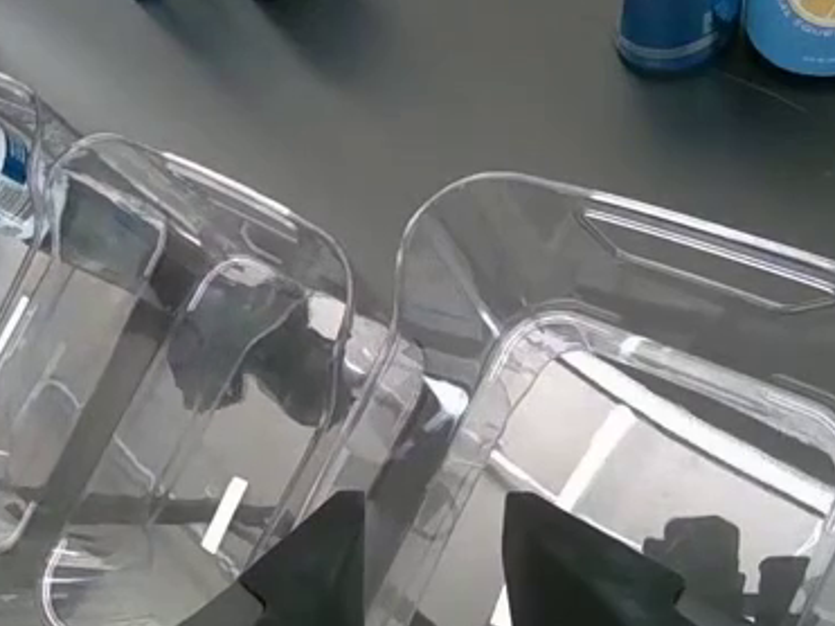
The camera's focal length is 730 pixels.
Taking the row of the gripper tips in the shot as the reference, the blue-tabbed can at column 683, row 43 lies above it.
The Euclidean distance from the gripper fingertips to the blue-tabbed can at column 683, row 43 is 28 centimeters.
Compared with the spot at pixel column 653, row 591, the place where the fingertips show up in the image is higher.
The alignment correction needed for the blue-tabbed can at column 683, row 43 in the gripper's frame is 12 centimeters to the right and 8 centimeters up.
